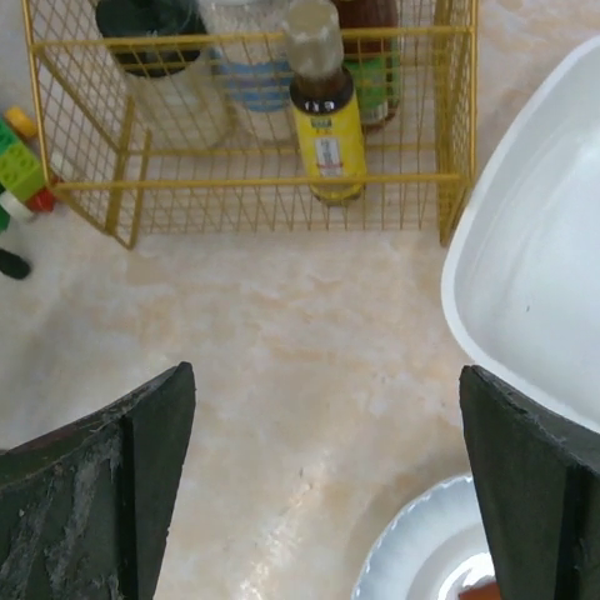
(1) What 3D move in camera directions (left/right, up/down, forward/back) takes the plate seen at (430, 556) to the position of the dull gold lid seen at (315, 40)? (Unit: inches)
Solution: 2.7 left, 11.2 up, 2.9 back
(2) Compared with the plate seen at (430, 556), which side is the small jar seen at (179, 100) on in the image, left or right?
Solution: left
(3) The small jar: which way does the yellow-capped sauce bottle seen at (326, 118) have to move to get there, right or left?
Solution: left
